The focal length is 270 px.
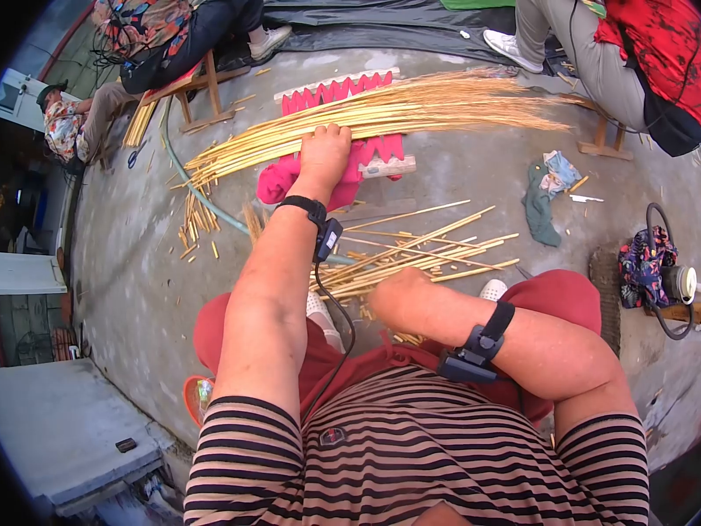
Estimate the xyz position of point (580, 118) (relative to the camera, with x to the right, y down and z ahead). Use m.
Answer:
(0.798, -0.520, 0.580)

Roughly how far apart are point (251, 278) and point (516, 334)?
11.00 inches

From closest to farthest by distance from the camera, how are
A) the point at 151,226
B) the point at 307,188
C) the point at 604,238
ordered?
the point at 307,188, the point at 604,238, the point at 151,226

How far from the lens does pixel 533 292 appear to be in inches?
11.47

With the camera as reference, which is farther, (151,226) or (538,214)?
(151,226)

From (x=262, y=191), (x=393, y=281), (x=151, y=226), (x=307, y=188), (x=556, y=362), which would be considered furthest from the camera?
(x=151, y=226)

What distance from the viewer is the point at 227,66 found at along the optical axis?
953mm

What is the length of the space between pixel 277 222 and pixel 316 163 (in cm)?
12.4

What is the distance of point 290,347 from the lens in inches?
9.94

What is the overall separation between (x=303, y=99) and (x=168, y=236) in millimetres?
829

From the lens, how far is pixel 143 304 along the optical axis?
983mm

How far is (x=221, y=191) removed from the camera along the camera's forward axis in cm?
88.7

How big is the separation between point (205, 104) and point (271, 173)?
3.270 ft

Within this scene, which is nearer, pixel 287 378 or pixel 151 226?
pixel 287 378

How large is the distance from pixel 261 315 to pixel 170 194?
1.065 m

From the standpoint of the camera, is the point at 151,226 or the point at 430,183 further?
the point at 151,226

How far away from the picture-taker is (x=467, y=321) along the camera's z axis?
0.248 metres

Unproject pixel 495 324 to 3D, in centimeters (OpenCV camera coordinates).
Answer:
(14.2, 6.2, 23.5)

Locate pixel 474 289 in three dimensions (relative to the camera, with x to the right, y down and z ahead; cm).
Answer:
(33.2, 7.1, 66.8)

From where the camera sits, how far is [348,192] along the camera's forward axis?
18.80 inches

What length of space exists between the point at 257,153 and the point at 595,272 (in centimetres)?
93.4

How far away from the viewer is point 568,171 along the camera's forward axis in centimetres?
56.1

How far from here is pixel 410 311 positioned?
0.932 feet
